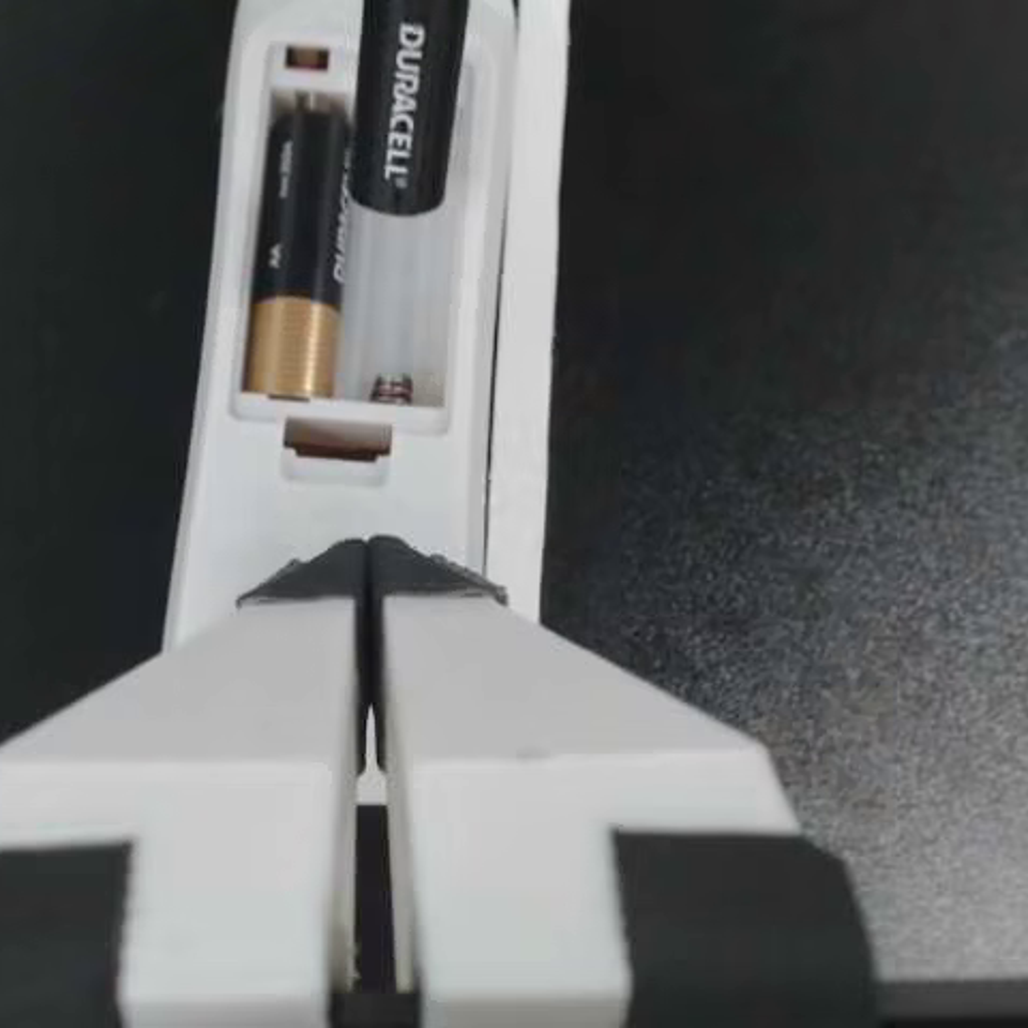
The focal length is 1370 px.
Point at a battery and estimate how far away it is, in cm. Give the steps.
Pixel: (298, 255)
Opposite edges: (258, 242), (344, 249)
Apparent size = sqrt((344 - 258)^2 + (249 - 242)^2) = 86 px
Physical size: about 1.4 cm
Depth = focal length * physical size / apparent size = 1370 * 1.4 / 86 = 22.3 cm
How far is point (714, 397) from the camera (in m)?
0.237
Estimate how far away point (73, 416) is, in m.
0.235
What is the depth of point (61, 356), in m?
0.237
